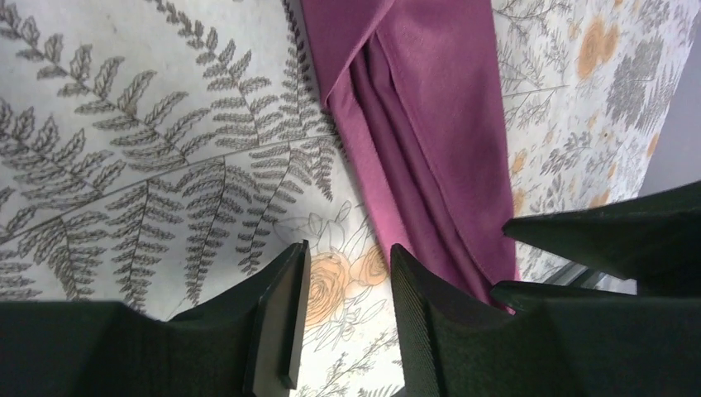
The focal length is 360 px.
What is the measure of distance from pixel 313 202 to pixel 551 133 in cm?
22.9

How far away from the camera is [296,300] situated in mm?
116

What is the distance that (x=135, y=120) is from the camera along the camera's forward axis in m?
0.10

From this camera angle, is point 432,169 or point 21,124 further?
point 432,169

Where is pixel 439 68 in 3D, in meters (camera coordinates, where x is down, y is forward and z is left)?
(-0.058, 0.153, -0.038)

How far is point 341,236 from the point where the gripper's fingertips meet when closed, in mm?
17

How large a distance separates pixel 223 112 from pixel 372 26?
5.4cm

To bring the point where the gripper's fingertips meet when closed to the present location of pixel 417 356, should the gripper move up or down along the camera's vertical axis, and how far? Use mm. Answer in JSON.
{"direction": "down", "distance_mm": 17}

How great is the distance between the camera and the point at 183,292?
124mm

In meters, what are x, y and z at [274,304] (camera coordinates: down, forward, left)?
(0.025, 0.087, 0.019)

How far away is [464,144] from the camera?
17.9cm

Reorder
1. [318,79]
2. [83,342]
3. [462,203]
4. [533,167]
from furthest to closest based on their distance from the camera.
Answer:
[533,167] → [462,203] → [318,79] → [83,342]

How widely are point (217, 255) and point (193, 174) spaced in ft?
0.10

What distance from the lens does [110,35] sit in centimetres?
9.0

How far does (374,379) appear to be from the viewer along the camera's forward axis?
0.22 meters

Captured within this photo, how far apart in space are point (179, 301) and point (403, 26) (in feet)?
0.43

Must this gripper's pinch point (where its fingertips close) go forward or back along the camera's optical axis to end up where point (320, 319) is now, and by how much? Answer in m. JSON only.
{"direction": "forward", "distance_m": 0.025}

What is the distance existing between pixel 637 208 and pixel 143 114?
203 mm

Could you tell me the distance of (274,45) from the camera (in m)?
0.12

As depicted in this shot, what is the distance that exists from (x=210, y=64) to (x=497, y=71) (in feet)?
0.45

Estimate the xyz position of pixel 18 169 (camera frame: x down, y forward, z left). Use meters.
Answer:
(-0.008, 0.087, 0.082)

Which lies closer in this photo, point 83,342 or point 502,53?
point 83,342

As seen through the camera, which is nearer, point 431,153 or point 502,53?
point 431,153

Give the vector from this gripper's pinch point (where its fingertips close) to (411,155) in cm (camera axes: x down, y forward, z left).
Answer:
(-3.9, 0.6, -2.8)

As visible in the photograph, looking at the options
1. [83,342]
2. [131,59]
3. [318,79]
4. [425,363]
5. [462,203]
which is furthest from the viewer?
[462,203]

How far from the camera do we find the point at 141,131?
3.98 inches

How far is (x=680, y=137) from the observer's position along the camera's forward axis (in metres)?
0.58
